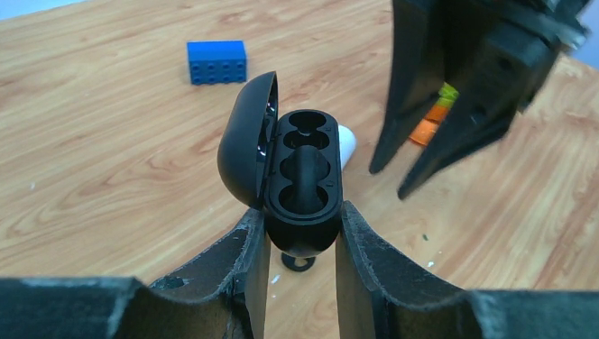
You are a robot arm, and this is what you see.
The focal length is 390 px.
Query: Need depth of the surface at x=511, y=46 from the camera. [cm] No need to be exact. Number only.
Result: 16
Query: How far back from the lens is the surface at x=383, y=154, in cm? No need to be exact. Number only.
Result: 24
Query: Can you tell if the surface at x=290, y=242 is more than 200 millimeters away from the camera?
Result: no
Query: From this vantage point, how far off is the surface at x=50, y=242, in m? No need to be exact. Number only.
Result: 0.30
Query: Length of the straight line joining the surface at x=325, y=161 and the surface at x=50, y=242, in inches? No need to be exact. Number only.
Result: 10
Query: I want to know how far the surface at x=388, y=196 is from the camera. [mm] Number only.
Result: 358
